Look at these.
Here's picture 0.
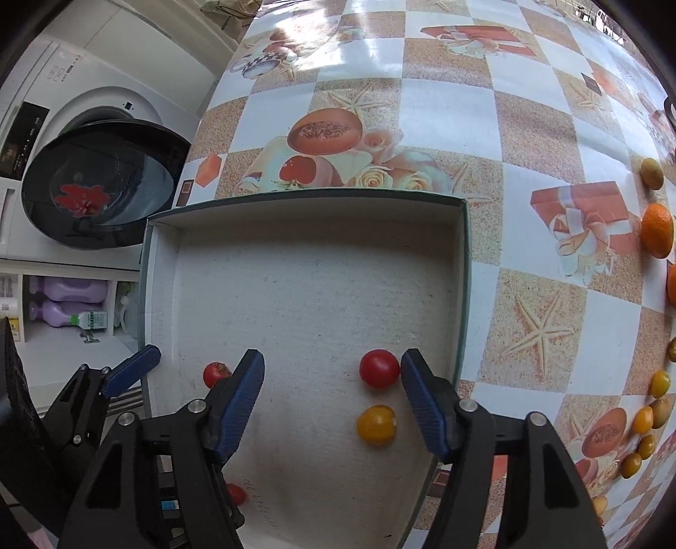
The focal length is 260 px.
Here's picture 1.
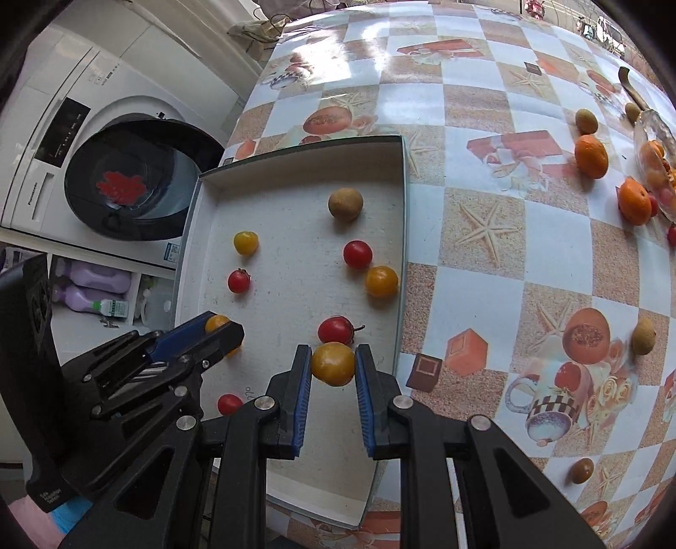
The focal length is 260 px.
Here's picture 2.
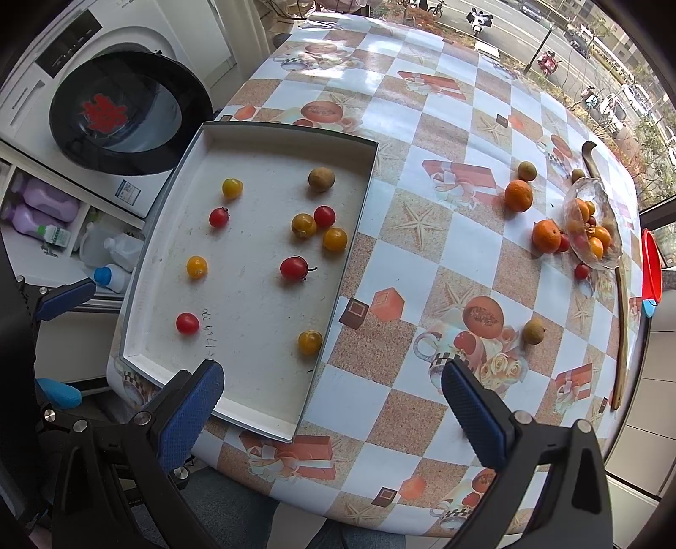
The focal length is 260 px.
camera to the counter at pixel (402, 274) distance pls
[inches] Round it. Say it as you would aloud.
nine inches
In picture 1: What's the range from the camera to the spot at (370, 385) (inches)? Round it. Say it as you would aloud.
three inches
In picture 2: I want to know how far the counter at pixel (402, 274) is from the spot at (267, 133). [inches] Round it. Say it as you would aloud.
eight inches
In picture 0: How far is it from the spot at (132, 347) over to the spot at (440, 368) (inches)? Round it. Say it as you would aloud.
thirty-six inches
